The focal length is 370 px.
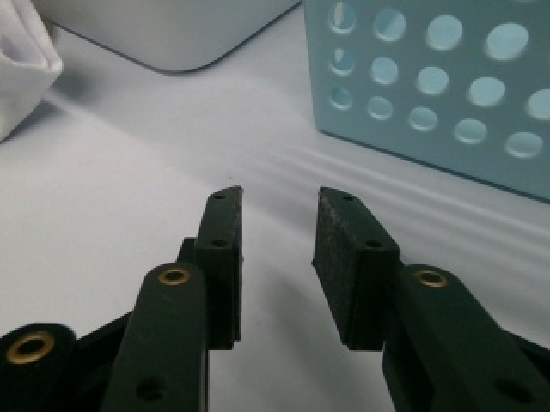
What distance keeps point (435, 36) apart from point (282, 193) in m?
0.071

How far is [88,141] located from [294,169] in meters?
0.105

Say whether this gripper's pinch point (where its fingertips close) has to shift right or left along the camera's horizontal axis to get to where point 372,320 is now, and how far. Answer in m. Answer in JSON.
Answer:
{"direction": "right", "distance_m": 0.019}

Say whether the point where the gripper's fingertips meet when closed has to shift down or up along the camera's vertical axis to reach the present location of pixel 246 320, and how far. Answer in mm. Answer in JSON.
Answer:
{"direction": "down", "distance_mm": 29}

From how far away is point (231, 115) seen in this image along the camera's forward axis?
17.7 centimetres

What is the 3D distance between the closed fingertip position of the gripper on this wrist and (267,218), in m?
0.027

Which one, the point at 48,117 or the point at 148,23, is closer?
the point at 148,23

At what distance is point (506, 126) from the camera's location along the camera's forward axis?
0.115 m

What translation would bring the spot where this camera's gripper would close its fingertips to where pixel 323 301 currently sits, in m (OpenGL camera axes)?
(0.014, -0.023, -0.005)

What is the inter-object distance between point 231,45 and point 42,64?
3.77 inches

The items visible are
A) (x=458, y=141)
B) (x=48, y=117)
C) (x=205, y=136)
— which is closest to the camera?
(x=458, y=141)

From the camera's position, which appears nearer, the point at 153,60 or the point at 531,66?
the point at 531,66

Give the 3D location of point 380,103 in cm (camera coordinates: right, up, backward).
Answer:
(3.6, 3.6, -13.3)

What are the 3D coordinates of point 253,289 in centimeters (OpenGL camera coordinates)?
(-0.7, -2.7, -12.3)

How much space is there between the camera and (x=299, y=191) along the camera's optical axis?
145 millimetres

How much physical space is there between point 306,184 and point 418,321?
0.090m

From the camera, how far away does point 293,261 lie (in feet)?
0.418

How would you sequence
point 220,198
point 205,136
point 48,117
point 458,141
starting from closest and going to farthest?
point 220,198
point 458,141
point 205,136
point 48,117

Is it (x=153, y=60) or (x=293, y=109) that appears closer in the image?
(x=293, y=109)

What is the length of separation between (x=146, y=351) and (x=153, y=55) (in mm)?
179

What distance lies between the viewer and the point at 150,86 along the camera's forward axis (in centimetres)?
20.0

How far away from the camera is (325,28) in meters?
0.121

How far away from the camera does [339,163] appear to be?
15.1 cm

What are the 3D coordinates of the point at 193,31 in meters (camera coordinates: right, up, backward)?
(-0.041, 0.086, -0.182)

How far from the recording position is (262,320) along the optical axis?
117 mm

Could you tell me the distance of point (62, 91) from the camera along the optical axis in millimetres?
208

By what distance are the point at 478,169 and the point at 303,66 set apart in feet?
0.335
